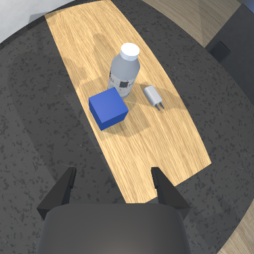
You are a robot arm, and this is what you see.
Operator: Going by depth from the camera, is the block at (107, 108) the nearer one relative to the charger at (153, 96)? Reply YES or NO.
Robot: YES
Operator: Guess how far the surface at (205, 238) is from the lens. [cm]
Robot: 32.9cm or so.
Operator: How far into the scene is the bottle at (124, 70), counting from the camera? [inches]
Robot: 11.0in or so.
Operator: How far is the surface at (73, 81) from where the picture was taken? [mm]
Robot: 375mm.
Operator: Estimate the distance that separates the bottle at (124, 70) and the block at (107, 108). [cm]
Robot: Approximately 7.7cm.
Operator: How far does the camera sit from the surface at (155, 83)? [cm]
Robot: Looks like 41.2cm.
